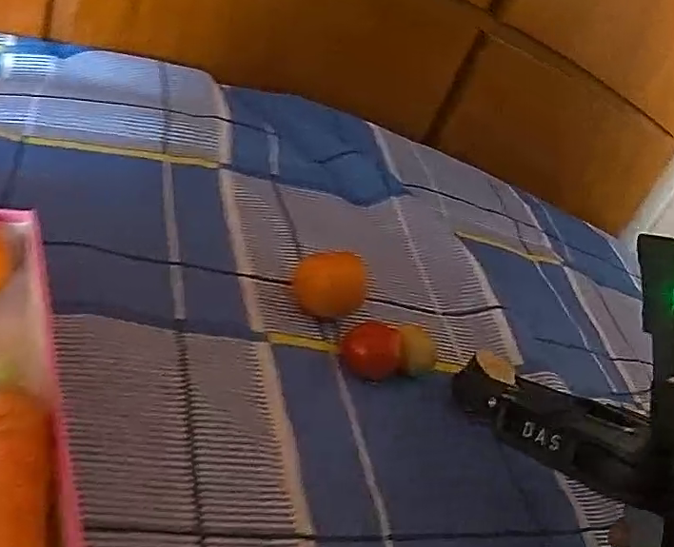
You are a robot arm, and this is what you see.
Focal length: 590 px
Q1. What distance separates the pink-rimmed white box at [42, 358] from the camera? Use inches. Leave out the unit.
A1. 7.2

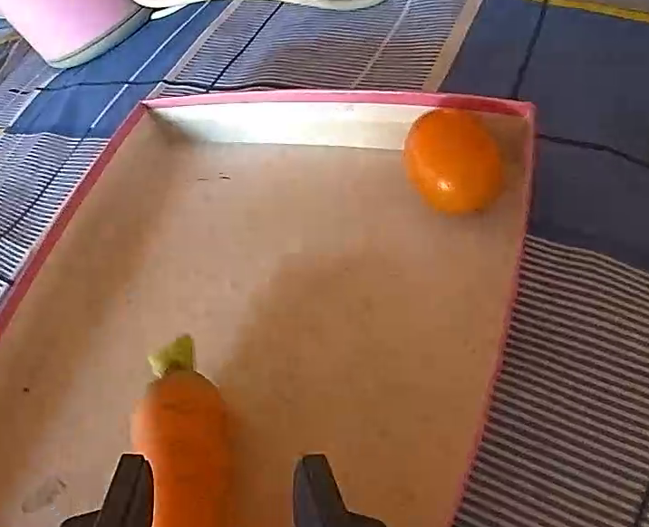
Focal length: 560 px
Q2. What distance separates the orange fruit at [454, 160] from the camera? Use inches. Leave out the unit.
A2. 7.5

